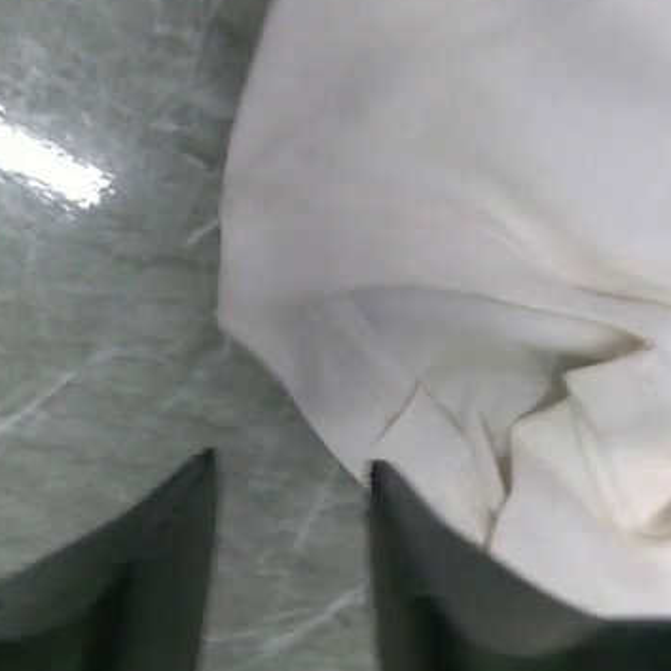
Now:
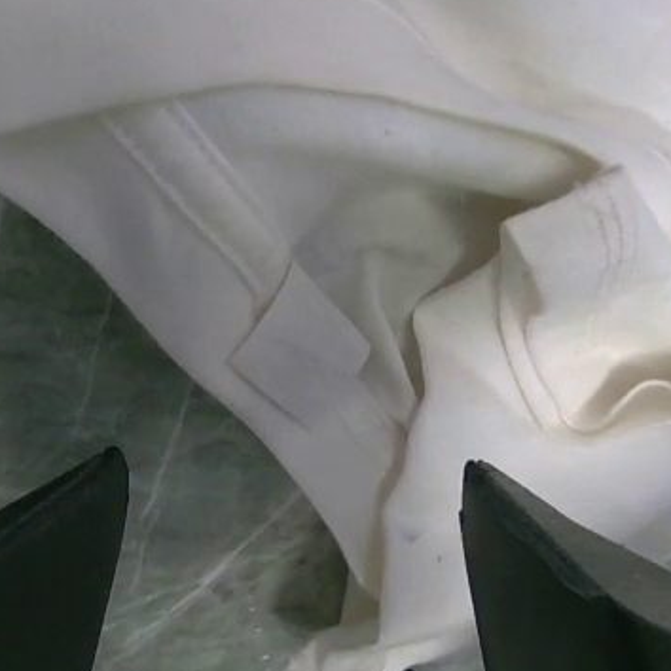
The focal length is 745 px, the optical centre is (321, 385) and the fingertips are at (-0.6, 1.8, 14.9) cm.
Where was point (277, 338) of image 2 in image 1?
[402, 440]
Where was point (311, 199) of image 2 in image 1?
[432, 351]
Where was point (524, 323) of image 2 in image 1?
[600, 445]
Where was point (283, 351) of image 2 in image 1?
[405, 449]
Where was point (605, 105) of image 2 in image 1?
out of view
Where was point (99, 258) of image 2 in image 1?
[288, 382]
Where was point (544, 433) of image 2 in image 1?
[617, 533]
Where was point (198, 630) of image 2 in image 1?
[320, 648]
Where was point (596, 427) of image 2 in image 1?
[662, 533]
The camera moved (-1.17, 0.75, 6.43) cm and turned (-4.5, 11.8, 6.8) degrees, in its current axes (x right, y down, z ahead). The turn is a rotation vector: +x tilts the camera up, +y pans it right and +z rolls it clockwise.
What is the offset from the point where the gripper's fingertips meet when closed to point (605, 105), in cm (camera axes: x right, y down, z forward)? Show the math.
In image 1: out of view, so can't triangulate
Depth ≈ 15.9 cm
Right of the camera = (x - centre x) · depth / focal length = (605 - 321) · 15.9 / 745 = 6.1 cm
Down from the camera = (y - centre y) · depth / focal length = (105 - 385) · 15.9 / 745 = -6.0 cm
From the fingertips = (right, down, depth) - fingertips = (6.1, -6.0, 15.9) - (-0.6, 1.8, 14.9) = (6.7, -7.8, 1.0) cm
Between the fingers? no
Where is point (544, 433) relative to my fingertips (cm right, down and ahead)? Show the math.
In image 1: (617, 533)
Lens distortion: small
With the camera's turn undone = (617, 533) rotated by (4.5, -11.8, -6.8) degrees = (459, 441)
Parallax in x = 459 - 544 = -85 px
Pixels from centre = 459 - 321 = 138 px
Depth = (focal length · move right - pixels from centre · move ahead) / parallax = (745 · (-1.17) - 138 · 6.43) / (-85) = (-871.65 - 887.34) / (-85) = -1758.99 / (-85) = 20.7 cm
Right of the camera = (x - centre x) · depth / focal length = (544 - 321) · 20.7 / 745 = 6.2 cm
Down from the camera = (y - centre y) · depth / focal length = (433 - 385) · 20.7 / 745 = 1.3 cm
From the fingertips = (right, down, depth) - fingertips = (6.2, 1.3, 20.7) - (-0.6, 1.8, 14.9) = (6.8, -0.5, 5.8) cm
Between the fingers? no
